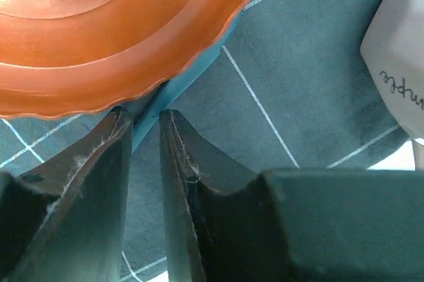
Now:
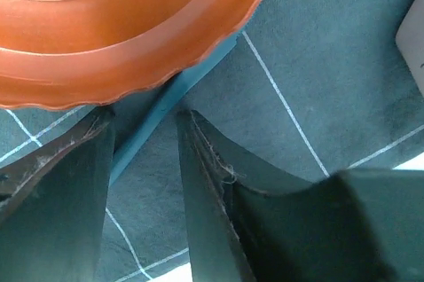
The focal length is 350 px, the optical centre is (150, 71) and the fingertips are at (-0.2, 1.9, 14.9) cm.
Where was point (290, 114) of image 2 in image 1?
[268, 121]
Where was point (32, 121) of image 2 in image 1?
[27, 130]
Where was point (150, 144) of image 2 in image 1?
[139, 152]
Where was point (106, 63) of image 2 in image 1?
[96, 75]
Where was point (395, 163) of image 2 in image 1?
[366, 164]
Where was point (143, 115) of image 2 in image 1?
[135, 122]
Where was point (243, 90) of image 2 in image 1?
[224, 98]
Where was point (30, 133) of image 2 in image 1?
[26, 142]
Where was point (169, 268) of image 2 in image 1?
[159, 271]
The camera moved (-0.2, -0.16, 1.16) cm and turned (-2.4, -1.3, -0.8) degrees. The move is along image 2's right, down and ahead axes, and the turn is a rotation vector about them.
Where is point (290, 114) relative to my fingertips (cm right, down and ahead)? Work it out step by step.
In image 1: (268, 121)
Lens distortion: small
Corrected for the turn = (268, 121) rotated by (2.4, 1.3, 0.8) degrees = (276, 108)
Parallax in x = 276 - 290 = -14 px
Pixels from centre = 276 - 150 = 126 px
Depth = (focal length × move right - pixels from centre × move ahead) / parallax = (350 × (-0.2) - 126 × 1.16) / (-14) = (-70 - 146.16) / (-14) = -216.16 / (-14) = 15.4 cm
Right of the camera = (x - centre x) × depth / focal length = (290 - 150) × 15.4 / 350 = 6.2 cm
Down from the camera = (y - centre y) × depth / focal length = (114 - 71) × 15.4 / 350 = 1.9 cm
Offset = (right, down, depth) - fingertips = (6.2, 1.9, 15.4) - (-0.2, 1.9, 14.9) = (6.4, 0.0, 0.5) cm
Between the fingers? no
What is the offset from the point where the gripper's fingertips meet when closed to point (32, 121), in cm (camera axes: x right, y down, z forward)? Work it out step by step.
In image 1: (27, 130)
Lens distortion: small
Corrected for the turn = (27, 130) rotated by (2.4, 1.3, 0.8) degrees = (36, 113)
Parallax in y = 113 - 121 = -8 px, too small to triangulate
Depth ≈ 14.5 cm
Right of the camera = (x - centre x) × depth / focal length = (32 - 150) × 14.5 / 350 = -4.9 cm
Down from the camera = (y - centre y) × depth / focal length = (121 - 71) × 14.5 / 350 = 2.1 cm
Offset = (right, down, depth) - fingertips = (-4.9, 2.1, 14.5) - (-0.2, 1.9, 14.9) = (-4.7, 0.2, -0.4) cm
Between the fingers? maybe
